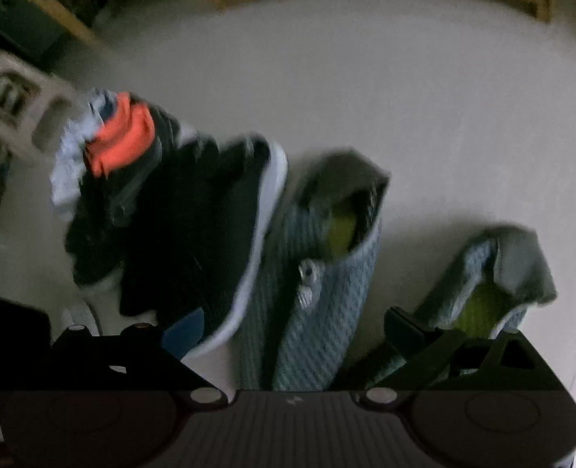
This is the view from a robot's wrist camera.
The spot at (350,277) lies at roughly nine inches from the camera.
The estimated depth of the spot at (494,287) from the camera is seven inches.
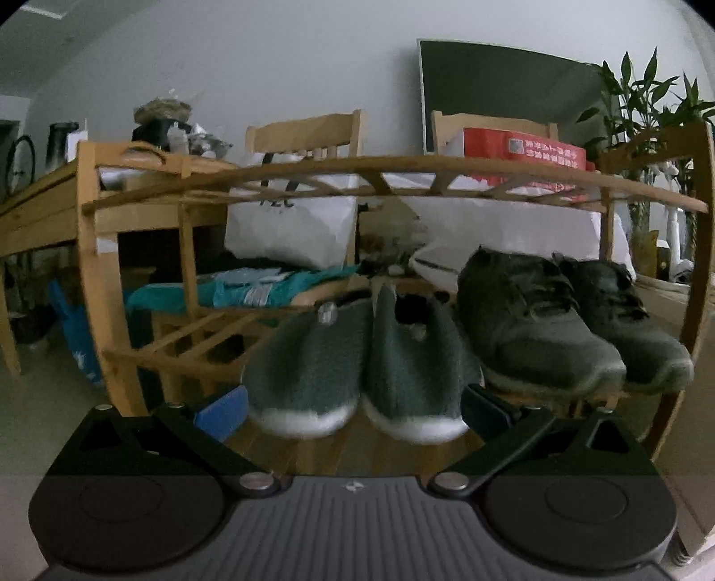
The spot at (271,222) lies at roughly thirty-one inches from the camera.
The estimated depth of the spot at (111,119) from the camera is sixty inches.
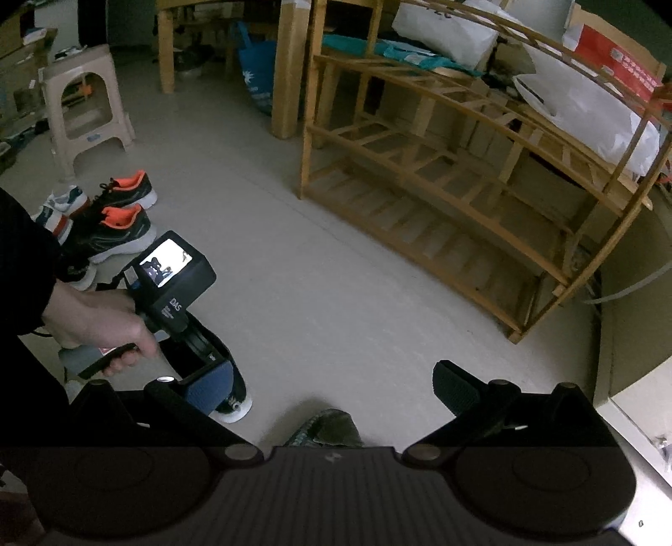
The spot at (390,64) lies at roughly twenty-five inches from the camera.
The estimated depth of the spot at (252,413) from the camera is nineteen inches.
